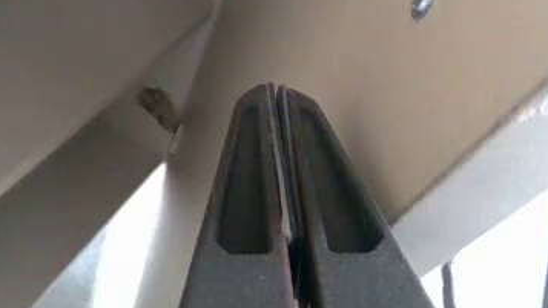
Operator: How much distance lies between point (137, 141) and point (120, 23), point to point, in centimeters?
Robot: about 27.7 cm
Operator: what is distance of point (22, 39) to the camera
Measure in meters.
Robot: about 0.366 m
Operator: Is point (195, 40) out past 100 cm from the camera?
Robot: no
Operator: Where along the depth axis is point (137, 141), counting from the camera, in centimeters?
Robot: about 67.5 cm
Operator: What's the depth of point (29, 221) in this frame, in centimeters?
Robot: about 55.0 cm
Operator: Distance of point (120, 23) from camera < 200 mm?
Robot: no
